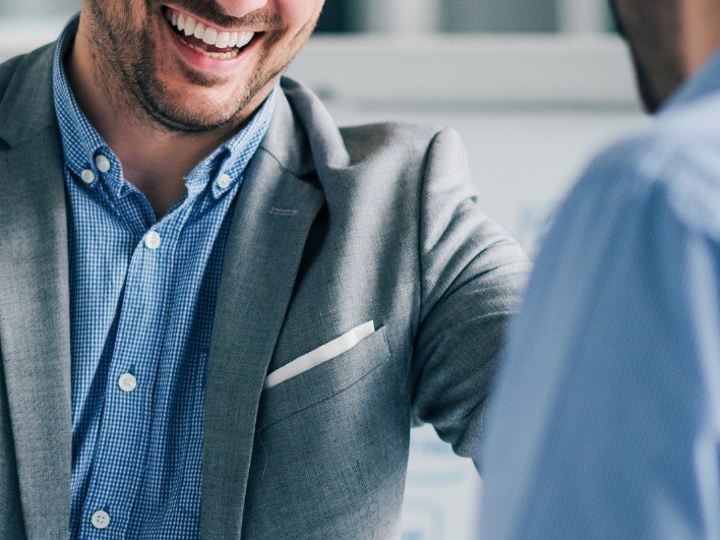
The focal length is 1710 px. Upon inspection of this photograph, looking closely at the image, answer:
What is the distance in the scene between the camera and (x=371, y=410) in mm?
1398

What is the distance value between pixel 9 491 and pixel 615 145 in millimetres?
722

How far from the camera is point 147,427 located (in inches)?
54.8

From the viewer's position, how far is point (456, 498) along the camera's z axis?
231 centimetres

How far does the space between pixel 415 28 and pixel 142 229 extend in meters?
1.71

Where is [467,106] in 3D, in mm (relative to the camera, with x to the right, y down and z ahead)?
(144, -225, 2394)

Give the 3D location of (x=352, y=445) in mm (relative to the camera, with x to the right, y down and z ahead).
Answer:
(-7, 141, 1388)

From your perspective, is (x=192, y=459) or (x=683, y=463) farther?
(x=192, y=459)

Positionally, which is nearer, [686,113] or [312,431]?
[686,113]

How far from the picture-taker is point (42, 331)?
1.37 metres

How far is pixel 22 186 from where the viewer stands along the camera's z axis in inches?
55.9

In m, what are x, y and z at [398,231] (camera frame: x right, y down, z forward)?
(0.03, -0.03, 1.44)

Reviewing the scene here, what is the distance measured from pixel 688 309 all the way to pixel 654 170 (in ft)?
0.21

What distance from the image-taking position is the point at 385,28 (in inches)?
119

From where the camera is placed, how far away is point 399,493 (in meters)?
1.43

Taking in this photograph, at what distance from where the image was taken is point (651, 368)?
2.40 feet

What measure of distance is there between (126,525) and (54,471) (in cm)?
8

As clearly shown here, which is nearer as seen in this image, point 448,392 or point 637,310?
point 637,310

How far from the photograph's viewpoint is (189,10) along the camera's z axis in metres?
1.41

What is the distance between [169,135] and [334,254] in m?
0.18

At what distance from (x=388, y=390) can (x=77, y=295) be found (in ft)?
0.88
